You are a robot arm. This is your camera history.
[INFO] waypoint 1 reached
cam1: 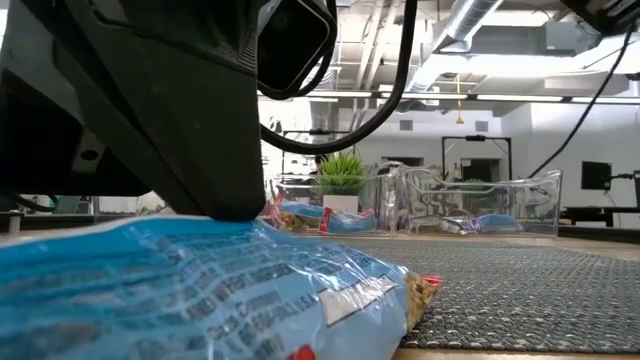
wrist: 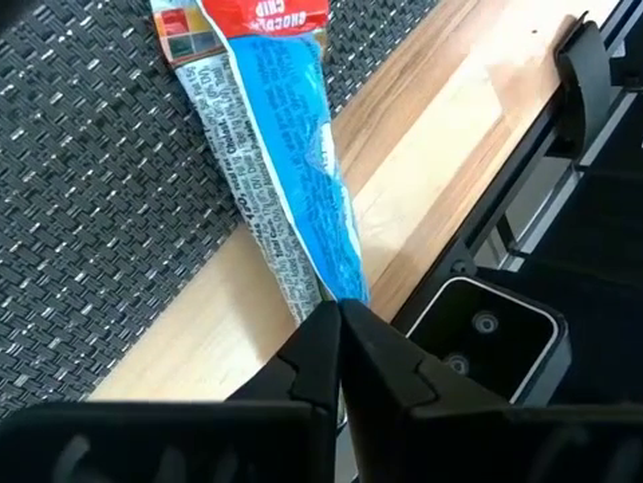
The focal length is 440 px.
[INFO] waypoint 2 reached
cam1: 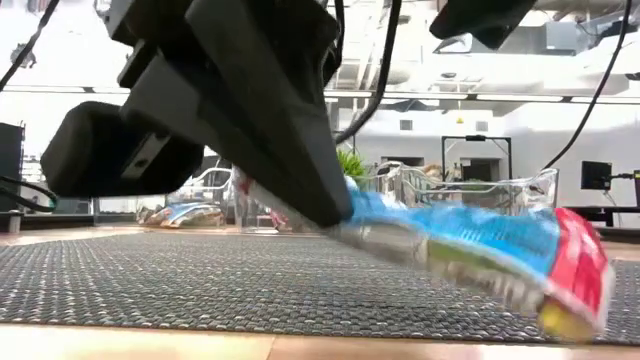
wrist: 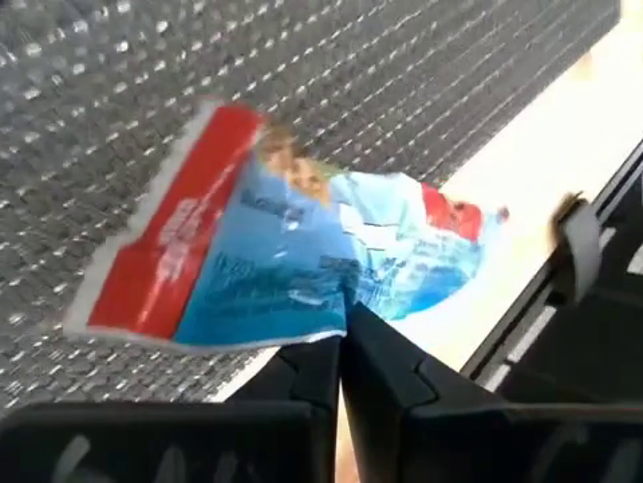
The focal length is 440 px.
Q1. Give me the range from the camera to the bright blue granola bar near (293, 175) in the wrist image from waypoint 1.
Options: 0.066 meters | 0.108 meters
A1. 0.108 meters

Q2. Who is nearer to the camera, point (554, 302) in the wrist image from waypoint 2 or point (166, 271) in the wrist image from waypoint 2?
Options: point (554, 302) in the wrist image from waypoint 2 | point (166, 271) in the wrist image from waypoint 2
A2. point (166, 271) in the wrist image from waypoint 2

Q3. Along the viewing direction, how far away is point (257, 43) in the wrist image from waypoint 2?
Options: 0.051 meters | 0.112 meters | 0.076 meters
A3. 0.112 meters

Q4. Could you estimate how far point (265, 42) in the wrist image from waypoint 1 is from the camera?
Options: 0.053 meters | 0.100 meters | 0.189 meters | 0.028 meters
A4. 0.100 meters

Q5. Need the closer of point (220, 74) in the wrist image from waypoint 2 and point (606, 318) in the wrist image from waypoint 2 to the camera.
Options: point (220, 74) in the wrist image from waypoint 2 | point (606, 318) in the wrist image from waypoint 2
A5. point (220, 74) in the wrist image from waypoint 2

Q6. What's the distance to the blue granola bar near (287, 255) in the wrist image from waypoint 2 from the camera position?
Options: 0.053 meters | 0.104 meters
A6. 0.104 meters

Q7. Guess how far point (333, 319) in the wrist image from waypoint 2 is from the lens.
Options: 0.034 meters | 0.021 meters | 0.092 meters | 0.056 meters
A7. 0.092 meters

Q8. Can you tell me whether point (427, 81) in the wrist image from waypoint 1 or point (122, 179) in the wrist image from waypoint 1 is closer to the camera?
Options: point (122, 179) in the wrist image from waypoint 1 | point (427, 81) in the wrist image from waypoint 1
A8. point (122, 179) in the wrist image from waypoint 1

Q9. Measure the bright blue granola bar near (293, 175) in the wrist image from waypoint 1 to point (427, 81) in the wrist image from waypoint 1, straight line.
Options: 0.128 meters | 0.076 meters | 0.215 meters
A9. 0.076 meters

